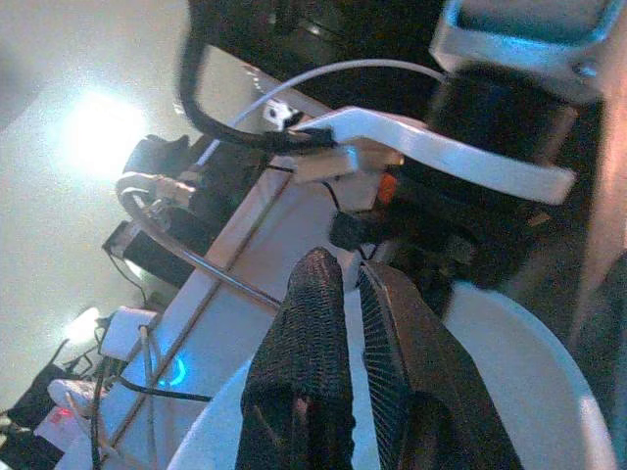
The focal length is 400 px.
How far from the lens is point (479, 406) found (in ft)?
0.202

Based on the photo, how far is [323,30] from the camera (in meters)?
0.514

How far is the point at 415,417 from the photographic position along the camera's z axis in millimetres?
61

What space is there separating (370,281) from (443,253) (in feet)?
0.231

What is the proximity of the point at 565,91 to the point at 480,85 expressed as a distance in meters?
0.031

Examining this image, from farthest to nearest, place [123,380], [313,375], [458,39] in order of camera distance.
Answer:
[123,380], [458,39], [313,375]

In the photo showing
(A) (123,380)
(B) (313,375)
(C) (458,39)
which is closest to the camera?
(B) (313,375)

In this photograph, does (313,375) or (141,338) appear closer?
(313,375)

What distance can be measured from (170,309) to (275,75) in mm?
378

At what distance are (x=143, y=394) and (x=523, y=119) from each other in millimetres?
550

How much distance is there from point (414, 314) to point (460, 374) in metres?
0.013

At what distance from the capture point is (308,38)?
0.532 meters

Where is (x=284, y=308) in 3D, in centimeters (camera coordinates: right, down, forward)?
(-0.6, 1.4, 7.7)

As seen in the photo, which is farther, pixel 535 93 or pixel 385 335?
pixel 535 93

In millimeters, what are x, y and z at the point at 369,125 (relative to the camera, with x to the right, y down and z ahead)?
(18, -39, 139)

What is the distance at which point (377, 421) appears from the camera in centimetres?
6.9

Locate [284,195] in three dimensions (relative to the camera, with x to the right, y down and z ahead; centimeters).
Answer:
(-5.5, -7.2, 67.0)

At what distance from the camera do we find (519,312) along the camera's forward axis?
0.511ft

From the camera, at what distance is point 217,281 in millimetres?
584

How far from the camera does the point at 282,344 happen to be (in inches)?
2.67

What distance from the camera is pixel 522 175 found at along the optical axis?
12.3 cm

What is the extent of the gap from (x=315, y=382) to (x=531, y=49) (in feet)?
0.413
